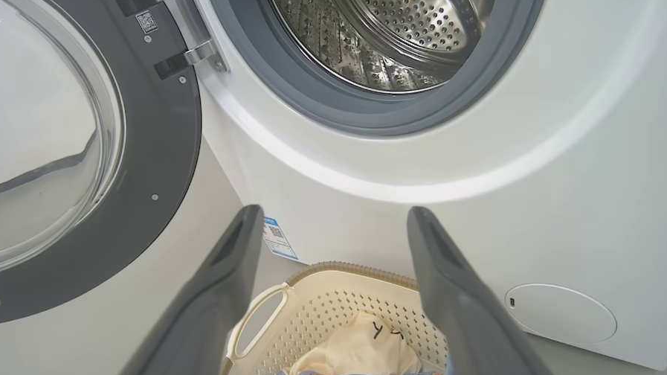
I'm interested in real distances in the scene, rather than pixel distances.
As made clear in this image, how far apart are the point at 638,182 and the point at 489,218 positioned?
123 millimetres

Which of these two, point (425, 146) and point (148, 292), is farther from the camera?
point (148, 292)

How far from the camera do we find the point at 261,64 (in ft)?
1.320

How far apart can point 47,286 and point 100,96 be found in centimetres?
22.8

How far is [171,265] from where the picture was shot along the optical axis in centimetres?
75.2

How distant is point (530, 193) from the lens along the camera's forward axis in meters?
0.317

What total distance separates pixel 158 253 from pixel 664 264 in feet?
2.657

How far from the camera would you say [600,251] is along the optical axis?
0.319 m

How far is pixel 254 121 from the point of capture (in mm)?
469

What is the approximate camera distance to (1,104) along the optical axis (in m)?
0.329

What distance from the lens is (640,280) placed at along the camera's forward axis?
0.318 metres

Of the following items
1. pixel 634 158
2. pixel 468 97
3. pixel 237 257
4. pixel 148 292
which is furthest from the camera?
pixel 148 292

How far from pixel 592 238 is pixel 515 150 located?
99 mm

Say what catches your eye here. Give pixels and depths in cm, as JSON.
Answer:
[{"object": "basket", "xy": [325, 281], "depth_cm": 48.2}]

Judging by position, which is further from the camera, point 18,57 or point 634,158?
point 18,57

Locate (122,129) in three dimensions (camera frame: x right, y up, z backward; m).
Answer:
(-0.227, 0.061, -0.379)

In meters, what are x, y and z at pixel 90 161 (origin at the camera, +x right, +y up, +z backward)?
(-0.263, 0.027, -0.382)

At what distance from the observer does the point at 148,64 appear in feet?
1.226
